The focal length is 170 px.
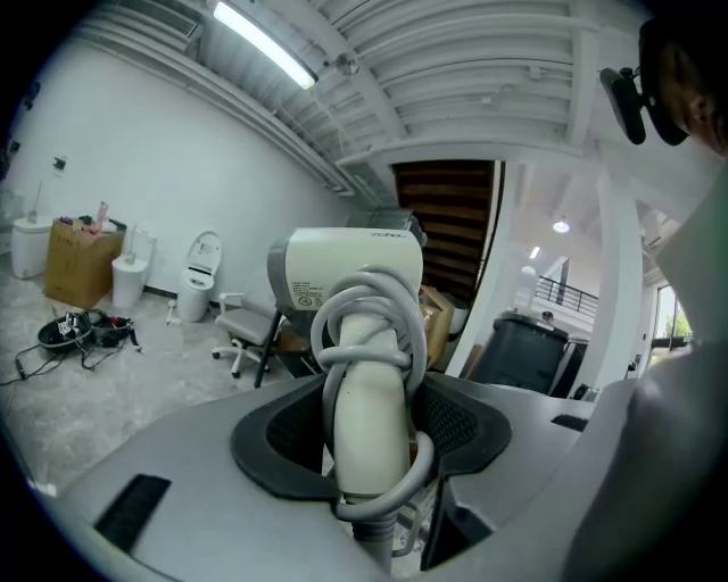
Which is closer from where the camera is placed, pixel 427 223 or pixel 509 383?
pixel 509 383

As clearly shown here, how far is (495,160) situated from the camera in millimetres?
1250

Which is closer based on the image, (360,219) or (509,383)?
(509,383)

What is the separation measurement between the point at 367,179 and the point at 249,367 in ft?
9.498

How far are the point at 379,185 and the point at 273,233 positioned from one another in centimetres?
179.9

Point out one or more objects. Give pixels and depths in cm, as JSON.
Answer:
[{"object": "handle", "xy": [370, 421], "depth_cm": 6.7}, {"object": "barrel", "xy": [348, 267], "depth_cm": 10.6}]

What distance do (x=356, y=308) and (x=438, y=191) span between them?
90.82 inches

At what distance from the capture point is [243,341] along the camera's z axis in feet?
4.358

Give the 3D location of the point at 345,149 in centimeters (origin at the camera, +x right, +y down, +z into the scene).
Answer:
(-34.1, -201.2, 205.5)

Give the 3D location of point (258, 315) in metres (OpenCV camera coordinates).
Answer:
(-1.049, 0.246, 1.469)

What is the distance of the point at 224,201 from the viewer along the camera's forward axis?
5.289 feet

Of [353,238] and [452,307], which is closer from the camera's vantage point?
[353,238]

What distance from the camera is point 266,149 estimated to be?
1.739 m

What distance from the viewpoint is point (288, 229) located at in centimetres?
241.1

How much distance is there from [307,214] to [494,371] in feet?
10.007

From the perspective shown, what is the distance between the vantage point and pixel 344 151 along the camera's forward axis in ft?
6.847

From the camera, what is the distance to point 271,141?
68.14 inches

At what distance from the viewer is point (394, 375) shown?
0.082 metres
